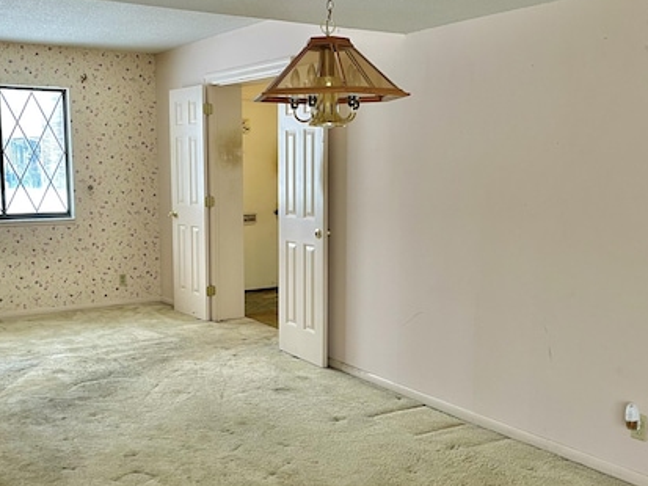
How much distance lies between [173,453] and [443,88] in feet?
7.78

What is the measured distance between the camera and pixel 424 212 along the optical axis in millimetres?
4143

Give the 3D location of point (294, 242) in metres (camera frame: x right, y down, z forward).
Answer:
(-0.21, 0.00, 5.16)

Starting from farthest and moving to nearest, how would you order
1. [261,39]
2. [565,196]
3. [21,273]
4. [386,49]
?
[21,273]
[261,39]
[386,49]
[565,196]

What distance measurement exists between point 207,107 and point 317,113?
3866 mm

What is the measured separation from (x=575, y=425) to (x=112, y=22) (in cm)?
414

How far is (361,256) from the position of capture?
4643mm

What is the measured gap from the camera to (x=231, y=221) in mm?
6390

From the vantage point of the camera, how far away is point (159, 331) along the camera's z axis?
5.94 metres

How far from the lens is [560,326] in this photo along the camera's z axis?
11.3ft

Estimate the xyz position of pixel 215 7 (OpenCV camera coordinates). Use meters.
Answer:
(-0.54, -1.17, 3.62)

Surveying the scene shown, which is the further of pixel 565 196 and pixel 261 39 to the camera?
pixel 261 39

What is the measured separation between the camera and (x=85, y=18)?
5.11m

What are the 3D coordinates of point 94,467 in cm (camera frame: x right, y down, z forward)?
(-104, 102, 323)

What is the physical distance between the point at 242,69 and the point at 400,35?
1.78 metres

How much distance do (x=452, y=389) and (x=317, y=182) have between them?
65.1 inches

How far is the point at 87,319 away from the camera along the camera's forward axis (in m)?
6.41

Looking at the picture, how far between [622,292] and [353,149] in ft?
6.63

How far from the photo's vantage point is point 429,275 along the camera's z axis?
13.6ft

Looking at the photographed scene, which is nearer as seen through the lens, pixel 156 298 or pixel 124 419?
pixel 124 419

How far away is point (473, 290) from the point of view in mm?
3873

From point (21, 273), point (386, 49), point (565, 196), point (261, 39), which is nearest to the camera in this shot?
point (565, 196)

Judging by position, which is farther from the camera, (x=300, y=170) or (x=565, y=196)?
(x=300, y=170)
